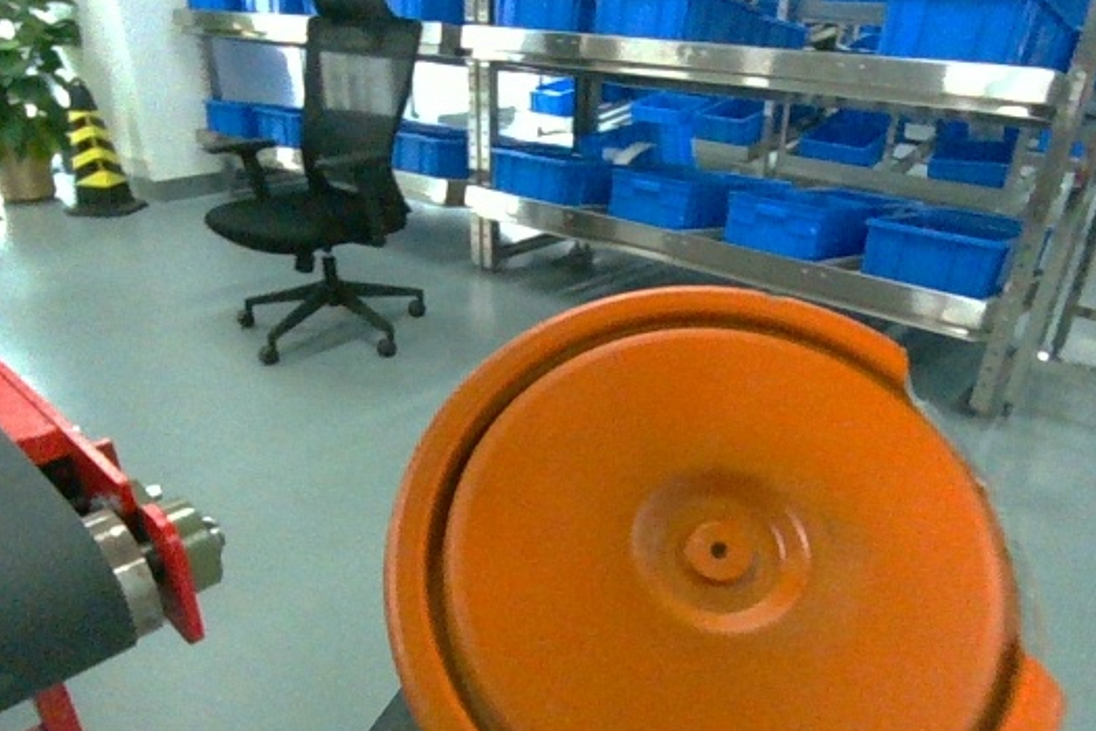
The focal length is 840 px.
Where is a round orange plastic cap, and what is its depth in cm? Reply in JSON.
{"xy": [717, 598], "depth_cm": 6.6}
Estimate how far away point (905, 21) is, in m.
2.034
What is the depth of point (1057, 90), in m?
1.924
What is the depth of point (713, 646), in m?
0.066
